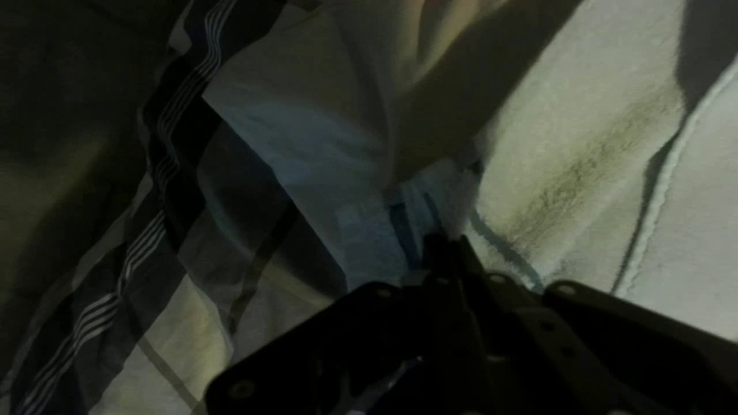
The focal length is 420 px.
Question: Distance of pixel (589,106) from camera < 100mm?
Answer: No

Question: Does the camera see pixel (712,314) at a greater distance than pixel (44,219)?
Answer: No

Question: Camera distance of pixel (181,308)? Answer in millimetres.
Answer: 333mm

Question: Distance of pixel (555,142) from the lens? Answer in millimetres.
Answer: 200mm

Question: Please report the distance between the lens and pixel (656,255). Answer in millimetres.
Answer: 217mm

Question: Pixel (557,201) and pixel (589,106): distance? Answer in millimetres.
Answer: 47mm

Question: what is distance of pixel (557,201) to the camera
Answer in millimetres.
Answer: 202mm

